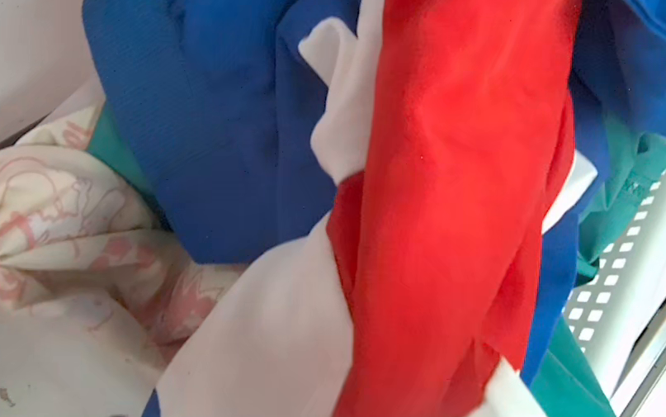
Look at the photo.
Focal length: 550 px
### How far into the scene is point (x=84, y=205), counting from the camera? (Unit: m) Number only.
0.222

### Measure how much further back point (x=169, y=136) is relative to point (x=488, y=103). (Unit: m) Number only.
0.104

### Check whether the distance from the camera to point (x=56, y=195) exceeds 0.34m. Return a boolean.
False

